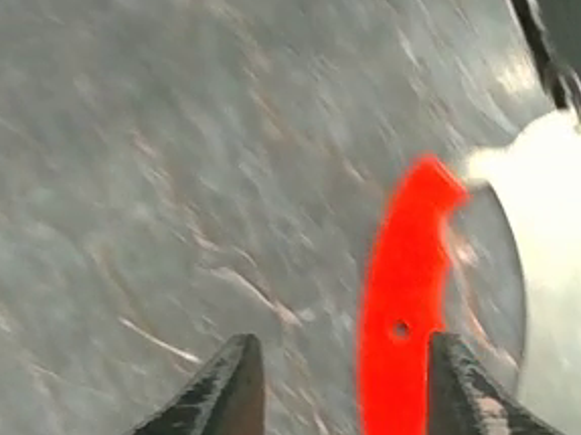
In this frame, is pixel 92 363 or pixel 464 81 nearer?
pixel 464 81

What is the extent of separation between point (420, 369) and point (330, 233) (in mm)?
56

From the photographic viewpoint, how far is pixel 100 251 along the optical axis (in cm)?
33.3

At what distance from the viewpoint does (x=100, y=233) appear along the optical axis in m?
0.334

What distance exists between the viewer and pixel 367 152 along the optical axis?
303mm

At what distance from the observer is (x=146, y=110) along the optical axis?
1.085 ft

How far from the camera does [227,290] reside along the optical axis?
1.038ft

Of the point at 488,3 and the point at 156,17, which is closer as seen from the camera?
the point at 488,3

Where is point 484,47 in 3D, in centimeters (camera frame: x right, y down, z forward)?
(6.6, -5.7, 29.2)

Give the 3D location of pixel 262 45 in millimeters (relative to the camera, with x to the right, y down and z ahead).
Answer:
(-9, -62, 318)

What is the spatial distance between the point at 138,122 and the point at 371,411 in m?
0.136

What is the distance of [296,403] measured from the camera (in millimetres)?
306

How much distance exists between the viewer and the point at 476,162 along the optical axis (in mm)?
291

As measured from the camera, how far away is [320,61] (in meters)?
0.310

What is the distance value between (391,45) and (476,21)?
0.030 m

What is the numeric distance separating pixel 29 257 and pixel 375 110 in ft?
0.476

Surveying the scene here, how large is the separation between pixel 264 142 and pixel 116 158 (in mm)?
59

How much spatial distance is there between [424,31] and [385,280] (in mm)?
86

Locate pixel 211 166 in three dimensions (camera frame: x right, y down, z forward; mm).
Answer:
(-28, -18, 321)

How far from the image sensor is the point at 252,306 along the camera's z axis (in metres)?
0.313

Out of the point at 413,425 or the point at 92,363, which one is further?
the point at 92,363
